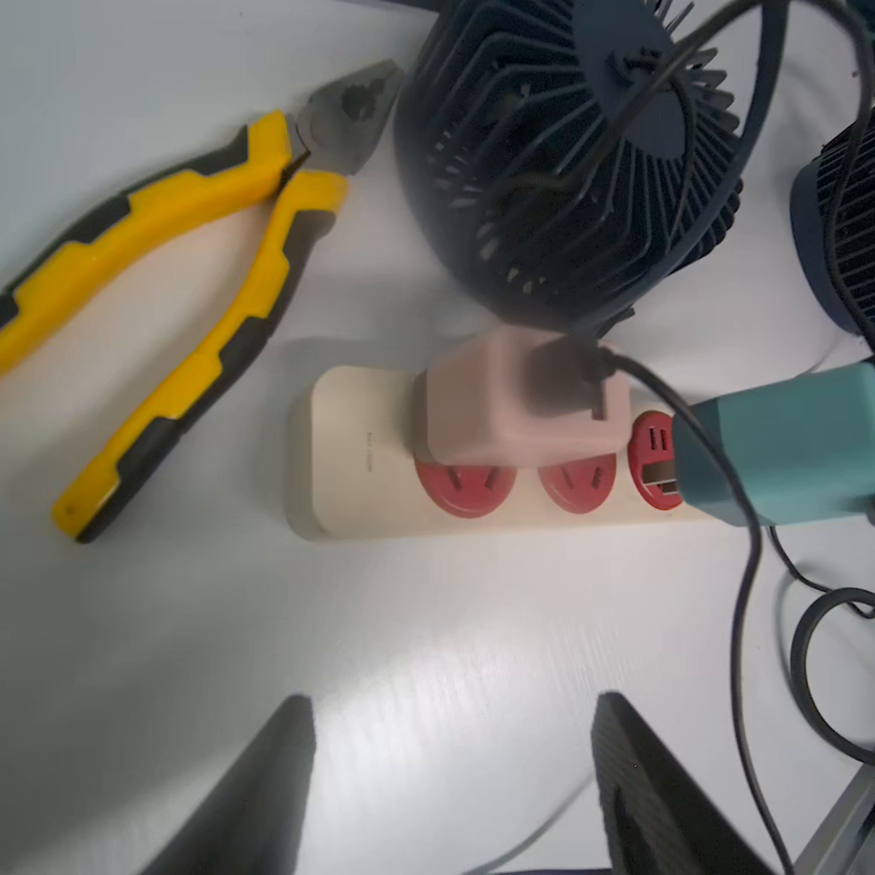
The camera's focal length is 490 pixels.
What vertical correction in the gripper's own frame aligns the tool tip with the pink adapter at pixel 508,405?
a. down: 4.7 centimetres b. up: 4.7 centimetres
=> b
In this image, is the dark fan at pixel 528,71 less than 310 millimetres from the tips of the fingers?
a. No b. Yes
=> b
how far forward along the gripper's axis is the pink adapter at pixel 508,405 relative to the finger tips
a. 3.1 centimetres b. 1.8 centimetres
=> a
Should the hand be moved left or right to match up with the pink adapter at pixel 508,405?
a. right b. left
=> a
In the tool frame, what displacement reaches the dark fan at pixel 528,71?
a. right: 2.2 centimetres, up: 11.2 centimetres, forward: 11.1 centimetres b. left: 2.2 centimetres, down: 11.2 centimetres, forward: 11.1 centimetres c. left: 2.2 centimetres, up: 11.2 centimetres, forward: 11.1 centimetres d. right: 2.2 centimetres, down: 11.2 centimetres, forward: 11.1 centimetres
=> a
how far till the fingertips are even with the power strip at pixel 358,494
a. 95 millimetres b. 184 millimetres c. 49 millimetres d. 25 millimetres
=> c
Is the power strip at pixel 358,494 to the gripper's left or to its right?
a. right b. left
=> b
